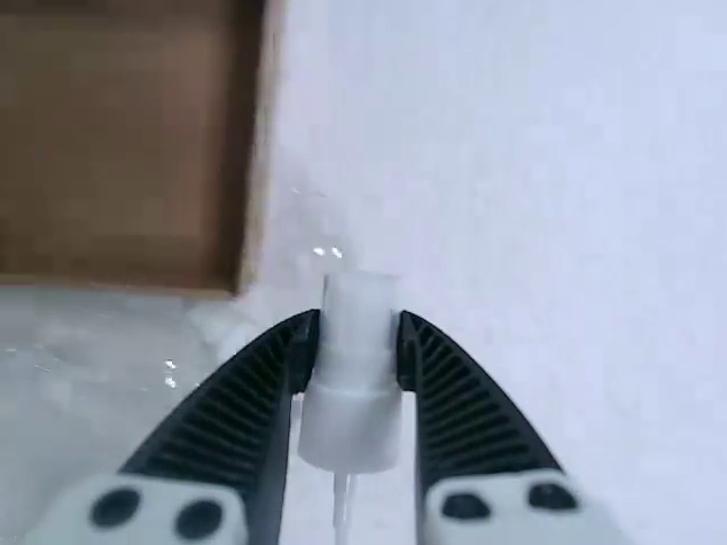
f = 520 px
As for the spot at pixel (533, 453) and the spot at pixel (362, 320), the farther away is the spot at pixel (362, 320).
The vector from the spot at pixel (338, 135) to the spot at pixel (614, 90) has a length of 0.154 meters.
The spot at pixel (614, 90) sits 0.284 meters from the camera.
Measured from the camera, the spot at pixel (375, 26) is 0.281 meters away.
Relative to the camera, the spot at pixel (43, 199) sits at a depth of 0.275 meters.
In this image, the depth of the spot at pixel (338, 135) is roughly 0.284 meters.
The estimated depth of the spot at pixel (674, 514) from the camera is 0.293 meters.
